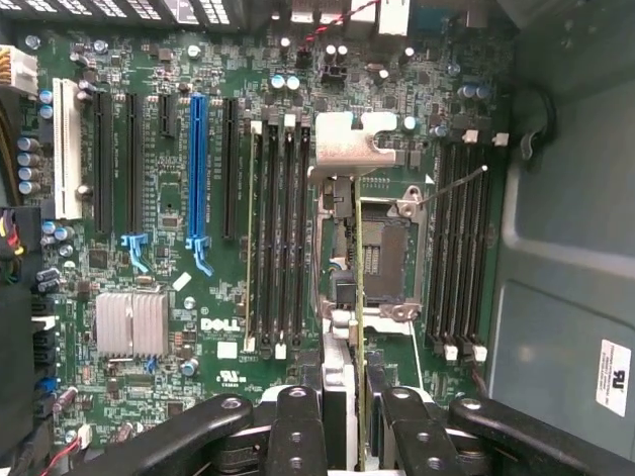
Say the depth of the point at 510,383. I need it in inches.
10.2
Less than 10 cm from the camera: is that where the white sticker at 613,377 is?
No.
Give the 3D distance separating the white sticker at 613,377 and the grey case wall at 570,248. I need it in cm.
6.7
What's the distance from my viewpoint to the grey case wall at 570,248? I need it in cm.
21.1
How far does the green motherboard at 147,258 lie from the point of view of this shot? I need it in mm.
266
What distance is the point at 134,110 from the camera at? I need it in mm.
248
